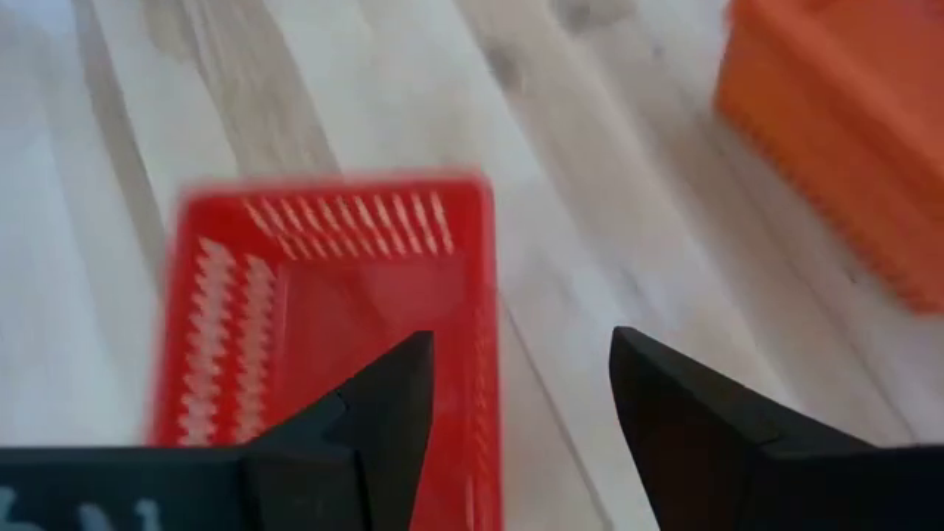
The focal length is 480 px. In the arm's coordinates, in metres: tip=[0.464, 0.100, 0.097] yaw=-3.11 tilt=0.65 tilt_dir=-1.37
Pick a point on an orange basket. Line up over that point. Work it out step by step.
Orange basket: pixel (831, 81)
Going straight down, the gripper lands at: (528, 374)
Error right in the image ≈ 0.107 m
Error up in the image ≈ 0.092 m
Image right, in the arm's axes = (cos(yaw), sin(yaw)) = (cos(-3.11), sin(-3.11)) = (-1.000, -0.032)
Image up, in the arm's axes = (-sin(yaw), cos(yaw)) = (0.032, -1.000)
Move = error right * image right + error up * image up = 0.107 * (-1.000, -0.032) + 0.092 * (0.032, -1.000) = (-0.104, -0.095) m
Goal = tip + move = (0.464, 0.100) + (-0.104, -0.095) = (0.360, 0.005) m
Length of the move = sqrt((-0.104)^2 + (-0.095)^2) = 0.141 m
Lined up before the move (within 0.02 m)? 0.141 >= 0.02, so no
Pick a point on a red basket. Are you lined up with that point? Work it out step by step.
Red basket: pixel (322, 267)
Going straight down, the gripper lands at: (528, 374)
Error right in the image ≈ -0.095 m
Error up in the image ≈ 0.050 m
Image right, in the arm's axes = (cos(yaw), sin(yaw)) = (cos(-3.11), sin(-3.11)) = (-1.000, -0.032)
Image up, in the arm's axes = (-sin(yaw), cos(yaw)) = (0.032, -1.000)
Move = error right * image right + error up * image up = -0.095 * (-1.000, -0.032) + 0.050 * (0.032, -1.000) = (0.097, -0.047) m
Goal = tip + move = (0.464, 0.100) + (0.097, -0.047) = (0.561, 0.053) m
Length of the move = sqrt(0.097^2 + (-0.047)^2) = 0.108 m
Lined up (within 0.02 m)? 0.108 >= 0.02, so no
